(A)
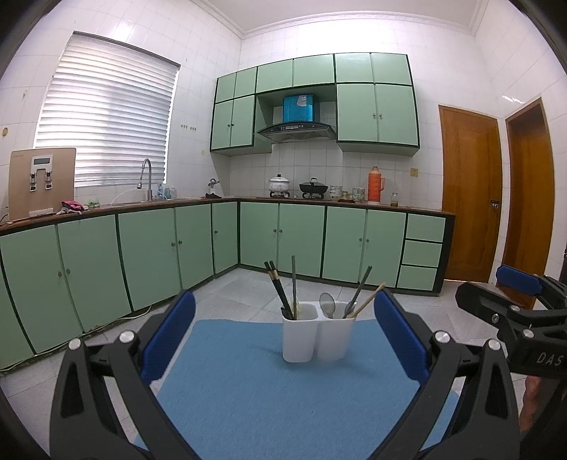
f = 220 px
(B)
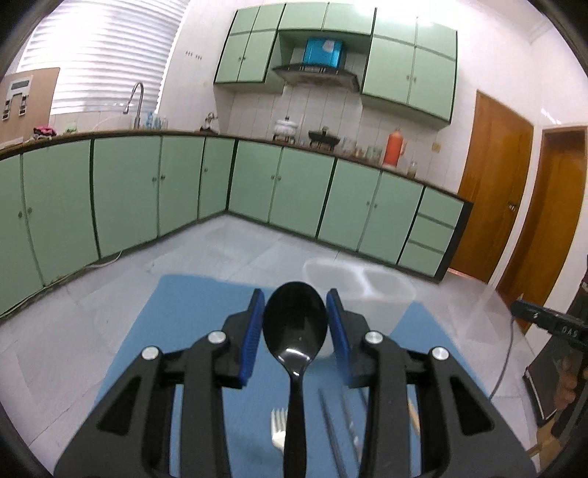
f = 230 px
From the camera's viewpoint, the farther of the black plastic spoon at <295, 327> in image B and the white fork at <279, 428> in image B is the white fork.
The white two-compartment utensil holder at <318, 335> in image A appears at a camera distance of 40 cm.
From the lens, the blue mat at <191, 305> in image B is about 33 cm away.
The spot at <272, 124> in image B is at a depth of 226 cm.
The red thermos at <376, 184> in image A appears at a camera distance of 177 cm.
